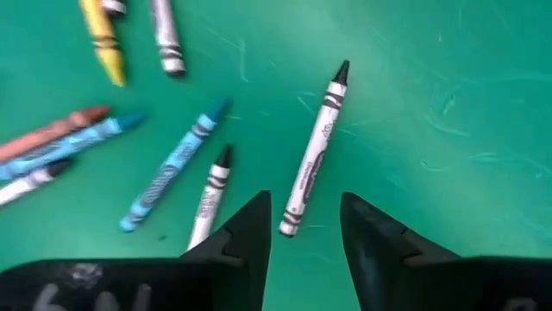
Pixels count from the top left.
Work out how far pixel x=303, y=180 is from the camera's viewpoint. I need it in centimetres.
Answer:
13.3
From this vantage point, how far off is pixel x=240, y=103, in centimetres?
Answer:
13.5
What's the z-distance of pixel x=108, y=89 from the camera, in centimetres?
Answer:
13.8
Where along the depth axis is pixel x=109, y=119, counting from the camera, in centimetres?
Answer:
13.9
Estimate, in the real 3D scene, the distance from pixel x=240, y=103 to pixel x=109, y=119. I need it in centimetres.
Answer:
6.7
